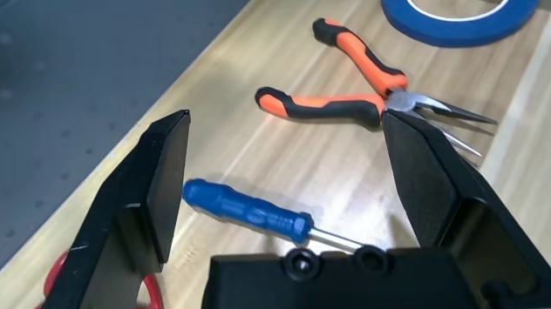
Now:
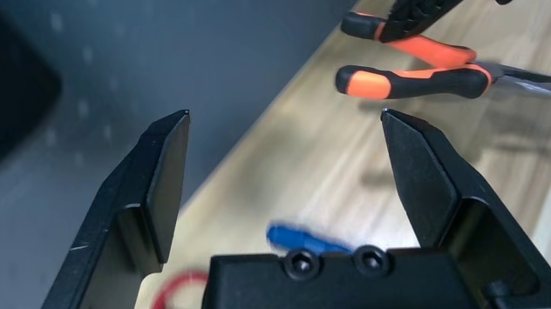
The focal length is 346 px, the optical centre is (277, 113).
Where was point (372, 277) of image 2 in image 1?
on the gripper
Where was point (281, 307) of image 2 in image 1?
on the gripper
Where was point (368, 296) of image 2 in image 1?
on the gripper
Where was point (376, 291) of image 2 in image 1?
on the gripper
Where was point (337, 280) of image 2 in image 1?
on the gripper
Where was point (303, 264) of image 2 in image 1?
on the gripper
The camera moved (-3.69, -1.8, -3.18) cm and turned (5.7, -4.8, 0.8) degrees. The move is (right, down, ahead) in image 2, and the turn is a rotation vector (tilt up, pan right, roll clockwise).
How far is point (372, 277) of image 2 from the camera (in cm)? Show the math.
In image 1: it moves with the camera, so can't triangulate
Estimated depth ≈ 5.9 cm
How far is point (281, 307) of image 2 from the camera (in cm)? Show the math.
In image 1: it moves with the camera, so can't triangulate
Estimated depth ≈ 5.5 cm
